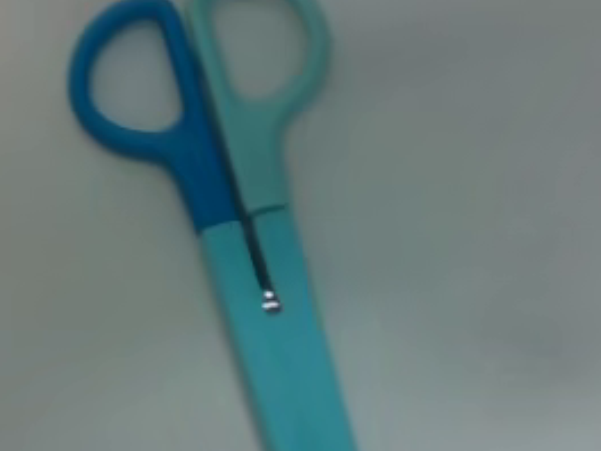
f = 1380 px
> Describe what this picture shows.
A pair of scissors with one dark blue handle, one pale teal handle and turquoise blades lies on a plain light grey surface.
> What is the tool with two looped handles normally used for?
Cutting things like paper
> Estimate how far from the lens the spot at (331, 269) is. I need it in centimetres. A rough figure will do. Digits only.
27
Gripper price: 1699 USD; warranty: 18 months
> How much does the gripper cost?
1699 USD
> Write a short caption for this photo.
Blue and teal scissors resting on a plain grey surface.
